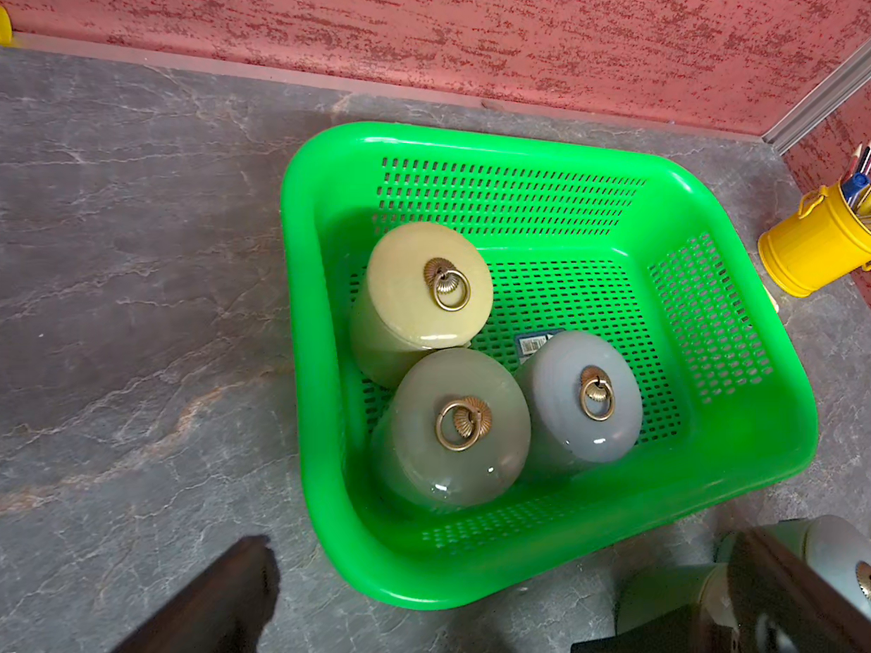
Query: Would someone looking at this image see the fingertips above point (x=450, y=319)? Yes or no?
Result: no
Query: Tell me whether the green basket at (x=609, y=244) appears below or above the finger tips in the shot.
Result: above
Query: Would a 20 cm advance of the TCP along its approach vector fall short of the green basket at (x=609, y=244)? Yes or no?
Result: yes
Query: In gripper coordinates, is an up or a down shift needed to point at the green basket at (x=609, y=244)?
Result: down
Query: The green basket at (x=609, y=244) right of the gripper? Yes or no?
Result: yes
